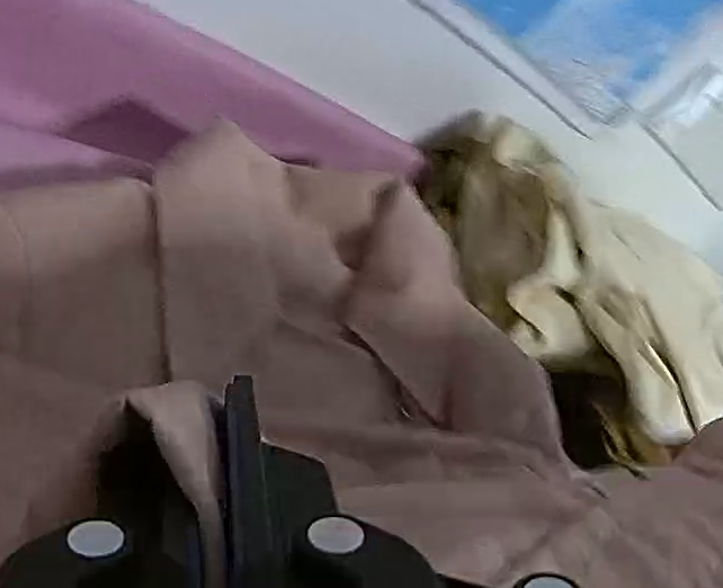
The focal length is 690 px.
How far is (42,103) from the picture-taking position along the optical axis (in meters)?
0.329

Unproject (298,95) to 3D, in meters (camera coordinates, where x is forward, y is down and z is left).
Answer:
(0.405, -0.119, 0.036)

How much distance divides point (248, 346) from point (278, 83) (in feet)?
0.608

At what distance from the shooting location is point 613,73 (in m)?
0.483

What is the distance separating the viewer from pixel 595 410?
519 millimetres

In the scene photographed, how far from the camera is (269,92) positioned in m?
0.391

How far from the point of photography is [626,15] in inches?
17.25

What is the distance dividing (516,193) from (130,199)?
27.0 centimetres

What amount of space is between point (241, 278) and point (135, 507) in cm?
20.3

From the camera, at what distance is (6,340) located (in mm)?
206

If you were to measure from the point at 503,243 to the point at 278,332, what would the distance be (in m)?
0.202

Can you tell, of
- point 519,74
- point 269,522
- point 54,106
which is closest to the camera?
point 269,522

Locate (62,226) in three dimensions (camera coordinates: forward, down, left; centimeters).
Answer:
(23.5, -2.4, 10.8)

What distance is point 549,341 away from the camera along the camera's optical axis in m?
0.473

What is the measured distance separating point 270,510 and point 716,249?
819 mm

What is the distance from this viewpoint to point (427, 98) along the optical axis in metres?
0.451

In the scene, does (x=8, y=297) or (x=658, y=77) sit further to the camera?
(x=658, y=77)

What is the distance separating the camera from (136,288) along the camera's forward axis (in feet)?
0.828

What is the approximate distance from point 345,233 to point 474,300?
0.440 feet

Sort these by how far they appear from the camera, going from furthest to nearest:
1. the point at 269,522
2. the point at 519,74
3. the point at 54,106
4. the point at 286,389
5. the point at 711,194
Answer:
the point at 711,194 > the point at 519,74 > the point at 54,106 > the point at 286,389 > the point at 269,522

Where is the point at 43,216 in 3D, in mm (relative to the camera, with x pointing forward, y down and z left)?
(230, -27, 114)

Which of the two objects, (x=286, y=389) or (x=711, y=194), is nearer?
(x=286, y=389)

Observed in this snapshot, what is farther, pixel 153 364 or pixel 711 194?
pixel 711 194
